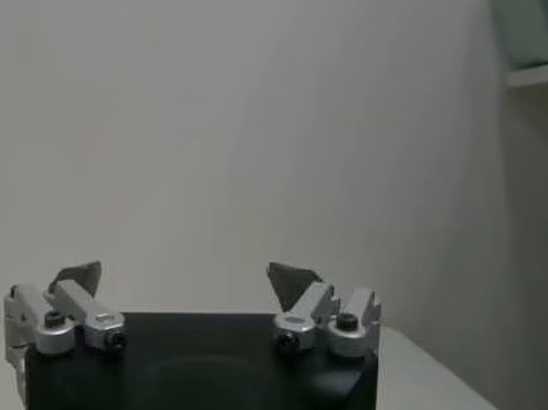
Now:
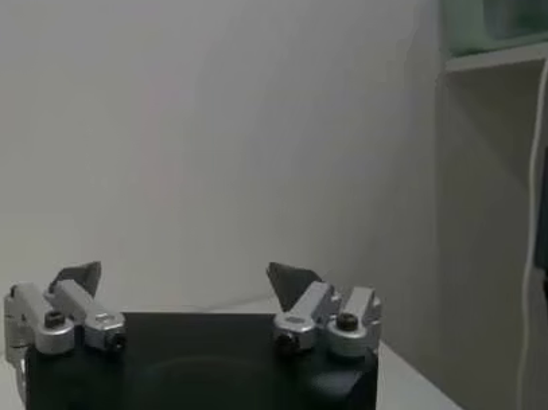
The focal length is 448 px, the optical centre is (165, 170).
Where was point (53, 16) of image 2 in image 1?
[98, 76]
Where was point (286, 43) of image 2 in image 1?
[332, 76]
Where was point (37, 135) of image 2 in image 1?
[92, 191]
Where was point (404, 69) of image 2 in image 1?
[460, 88]
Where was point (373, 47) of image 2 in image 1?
[424, 69]
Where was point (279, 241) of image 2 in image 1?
[343, 276]
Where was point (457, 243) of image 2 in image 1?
[539, 265]
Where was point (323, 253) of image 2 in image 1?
[392, 285]
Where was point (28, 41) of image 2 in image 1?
[77, 102]
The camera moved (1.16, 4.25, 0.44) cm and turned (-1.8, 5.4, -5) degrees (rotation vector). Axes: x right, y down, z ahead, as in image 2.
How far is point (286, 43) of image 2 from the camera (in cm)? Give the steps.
Same point in image 1: (332, 76)
Lens distortion: small
With the camera's turn undone = (332, 76) rotated by (1.8, -5.4, 5) degrees = (294, 77)
Disparity in y = 77 − 43 = 34 px
Pixels from centre = 77 − 170 = -93 px
Depth = (focal length × move down − pixels from centre × move ahead) ÷ disparity = (448 × 4.25 − (-93) × 0.44) ÷ 34 = (1904 − (-40.92)) ÷ 34 = 1944.92 ÷ 34 = 57.2 cm
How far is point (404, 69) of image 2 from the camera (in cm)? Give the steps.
Same point in image 1: (460, 88)
Lens distortion: small
With the camera's turn undone = (460, 88) rotated by (1.8, -5.4, 5) degrees = (410, 101)
Disparity in y = 101 − 69 = 32 px
Pixels from centre = 101 − 170 = -69 px
Depth = (focal length × move down − pixels from centre × move ahead) ÷ disparity = (448 × 4.25 − (-69) × 0.44) ÷ 32 = (1904 − (-30.36)) ÷ 32 = 1934.36 ÷ 32 = 60.4 cm
